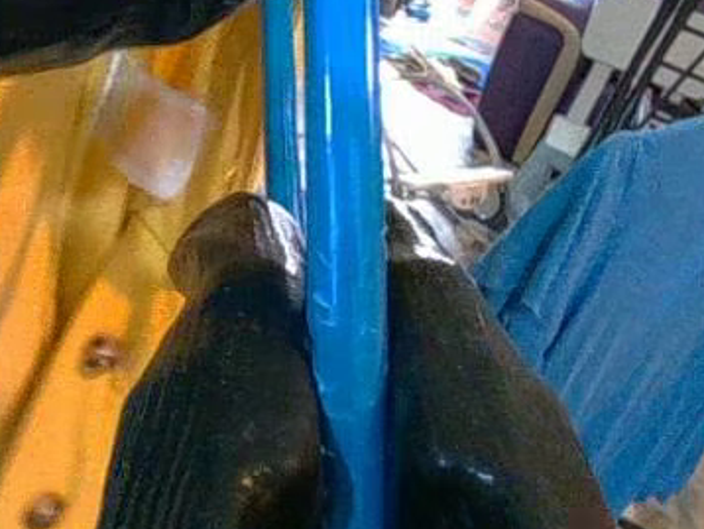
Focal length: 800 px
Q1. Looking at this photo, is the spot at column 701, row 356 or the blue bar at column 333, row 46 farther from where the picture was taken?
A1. spot at column 701, row 356

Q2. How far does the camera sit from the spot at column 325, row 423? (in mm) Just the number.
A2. 65

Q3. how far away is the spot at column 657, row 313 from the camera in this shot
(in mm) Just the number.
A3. 760

